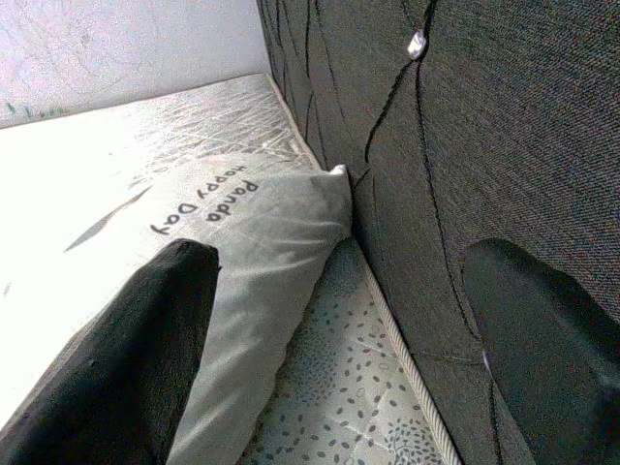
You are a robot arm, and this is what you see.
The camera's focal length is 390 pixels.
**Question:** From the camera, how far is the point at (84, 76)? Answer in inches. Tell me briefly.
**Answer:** It's 46.6 inches away.

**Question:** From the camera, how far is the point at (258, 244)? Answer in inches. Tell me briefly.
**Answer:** It's 16.6 inches away.

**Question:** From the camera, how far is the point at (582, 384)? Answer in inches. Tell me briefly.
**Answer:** It's 2.4 inches away.

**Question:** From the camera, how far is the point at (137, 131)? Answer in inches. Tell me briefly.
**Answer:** It's 41.1 inches away.

